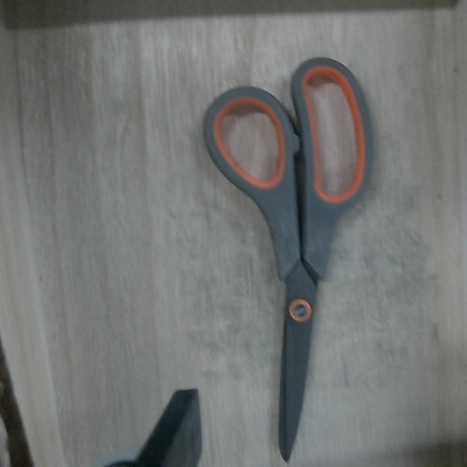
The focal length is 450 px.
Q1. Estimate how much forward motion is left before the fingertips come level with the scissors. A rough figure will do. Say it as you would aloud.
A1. six centimetres

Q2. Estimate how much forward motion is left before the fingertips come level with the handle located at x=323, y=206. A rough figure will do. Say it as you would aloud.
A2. six centimetres

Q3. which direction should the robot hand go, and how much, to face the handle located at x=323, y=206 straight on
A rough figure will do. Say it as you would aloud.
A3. zero centimetres to the left and seven centimetres up

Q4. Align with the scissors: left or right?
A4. left

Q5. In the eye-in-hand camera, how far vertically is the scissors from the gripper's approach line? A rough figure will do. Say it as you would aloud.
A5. six centimetres up

